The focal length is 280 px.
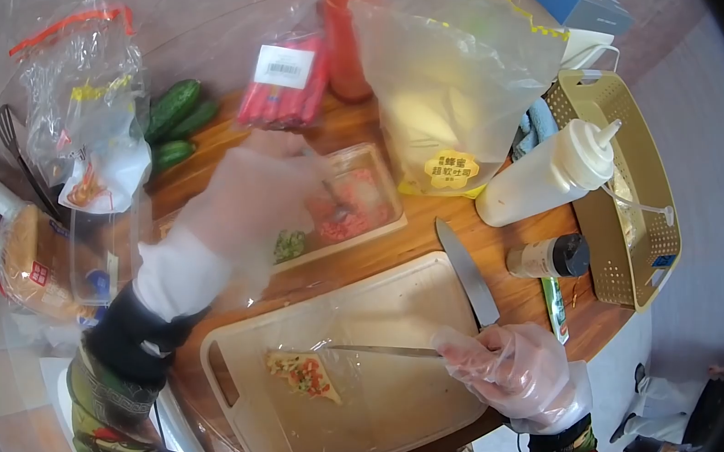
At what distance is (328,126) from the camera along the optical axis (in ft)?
1.185

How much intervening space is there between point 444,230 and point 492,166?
9.7cm

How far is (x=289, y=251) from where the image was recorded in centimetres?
29.4

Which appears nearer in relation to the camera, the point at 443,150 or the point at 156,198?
the point at 443,150

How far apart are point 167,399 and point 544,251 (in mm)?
478

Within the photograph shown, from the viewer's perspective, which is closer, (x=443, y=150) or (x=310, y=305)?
(x=443, y=150)

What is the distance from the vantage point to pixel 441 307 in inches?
12.19

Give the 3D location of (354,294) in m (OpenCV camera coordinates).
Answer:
(-0.008, 0.076, 0.307)

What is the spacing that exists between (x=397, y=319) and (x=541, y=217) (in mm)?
248

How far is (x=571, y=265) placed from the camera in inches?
8.27

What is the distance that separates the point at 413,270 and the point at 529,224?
0.595 ft

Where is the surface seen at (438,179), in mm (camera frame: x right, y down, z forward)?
(80, -48, 283)

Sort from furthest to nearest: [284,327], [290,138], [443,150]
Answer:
1. [284,327]
2. [443,150]
3. [290,138]

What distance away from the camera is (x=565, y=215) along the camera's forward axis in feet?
1.121

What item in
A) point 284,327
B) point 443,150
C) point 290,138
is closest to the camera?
point 290,138

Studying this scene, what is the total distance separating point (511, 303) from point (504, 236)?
0.087 metres

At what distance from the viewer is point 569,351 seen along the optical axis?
30.8 centimetres

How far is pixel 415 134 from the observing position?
24.3 centimetres

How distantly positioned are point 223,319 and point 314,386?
131mm

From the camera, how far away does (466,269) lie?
0.321 meters

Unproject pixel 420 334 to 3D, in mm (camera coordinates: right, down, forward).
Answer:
(69, 123, 302)

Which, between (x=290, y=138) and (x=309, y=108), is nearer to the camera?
(x=290, y=138)

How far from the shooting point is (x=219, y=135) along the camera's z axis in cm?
33.2
